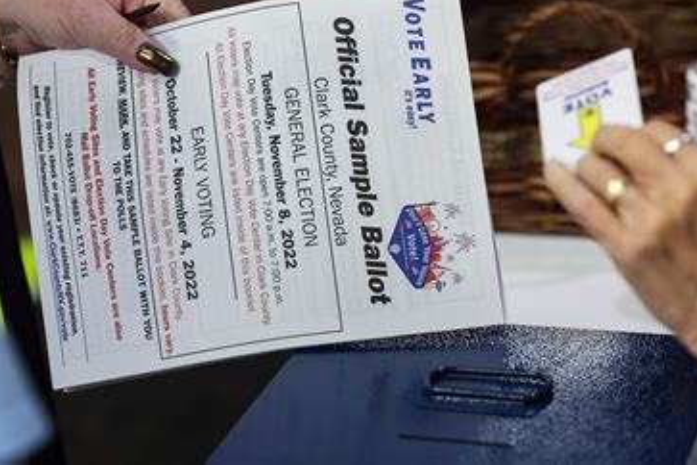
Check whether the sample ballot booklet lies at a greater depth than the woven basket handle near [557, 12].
no
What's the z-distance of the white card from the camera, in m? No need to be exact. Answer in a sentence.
That's 1.5 meters.
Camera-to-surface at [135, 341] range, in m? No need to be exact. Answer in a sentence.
Its depth is about 1.5 meters.
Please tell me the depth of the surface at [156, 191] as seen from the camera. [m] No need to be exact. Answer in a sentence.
That's 1.5 meters.
